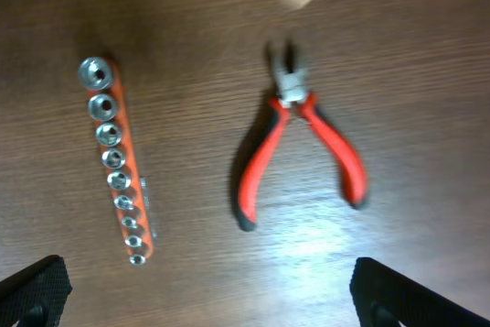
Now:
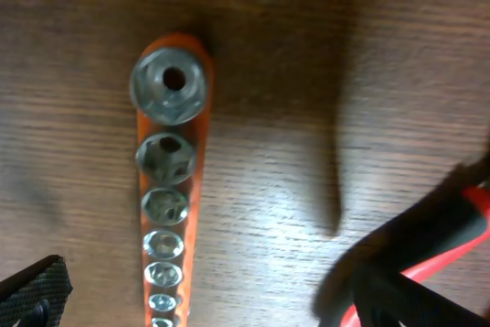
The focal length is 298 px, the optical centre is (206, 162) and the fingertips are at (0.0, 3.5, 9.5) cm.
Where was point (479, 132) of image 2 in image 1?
[262, 70]
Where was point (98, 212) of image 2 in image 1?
[82, 168]
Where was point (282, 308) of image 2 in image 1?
[212, 216]
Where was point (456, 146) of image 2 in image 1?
[255, 80]
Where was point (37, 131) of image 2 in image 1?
[43, 124]
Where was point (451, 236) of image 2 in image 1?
[269, 130]
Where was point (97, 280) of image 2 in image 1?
[90, 222]
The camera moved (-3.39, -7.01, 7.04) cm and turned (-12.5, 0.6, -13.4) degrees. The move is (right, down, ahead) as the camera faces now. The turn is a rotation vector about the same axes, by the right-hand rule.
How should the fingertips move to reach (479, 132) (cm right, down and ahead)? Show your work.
Same point in image 1: (262, 70)
Lens distortion: small
With the camera's turn undone = (262, 70) rotated by (12.5, -0.6, 13.4) degrees = (293, 11)
Parallax in x = 293 - 479 = -186 px
Pixels from centre = 293 - 206 = 87 px
Depth = (focal length · move right - pixels from centre · move ahead) / parallax = (298 · (-3.39) - 87 · 7.04) / (-186) = (-1010.22 - 612.48) / (-186) = -1622.7 / (-186) = 8.7 cm
Right of the camera = (x - centre x) · depth / focal length = (479 - 206) · 8.7 / 298 = 8.0 cm
Down from the camera = (y - centre y) · depth / focal length = (132 - 162) · 8.7 / 298 = -0.9 cm
From the fingertips = (right, down, depth) - fingertips = (8.0, -0.9, 8.7) - (0.0, 3.5, 9.5) = (8.0, -4.4, -0.8) cm
Between the fingers? no
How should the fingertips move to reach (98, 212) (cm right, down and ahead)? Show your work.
Same point in image 1: (82, 168)
Lens distortion: small
With the camera's turn undone = (82, 168) rotated by (12.5, -0.6, 13.4) degrees = (84, 72)
Parallax in y = 72 - 212 = -140 px
Pixels from centre = 72 - 162 = -90 px
Depth = (focal length · move down - pixels from centre · move ahead) / parallax = (298 · (-7.01) - (-90) · 7.04) / (-140) = (-2088.98 - (-633.6)) / (-140) = -1455.38 / (-140) = 10.4 cm
Right of the camera = (x - centre x) · depth / focal length = (98 - 206) · 10.4 / 298 = -3.8 cm
Down from the camera = (y - centre y) · depth / focal length = (212 - 162) · 10.4 / 298 = 1.7 cm
From the fingertips = (right, down, depth) - fingertips = (-3.8, 1.7, 10.4) - (0.0, 3.5, 9.5) = (-3.8, -1.8, 0.9) cm
Between the fingers? no
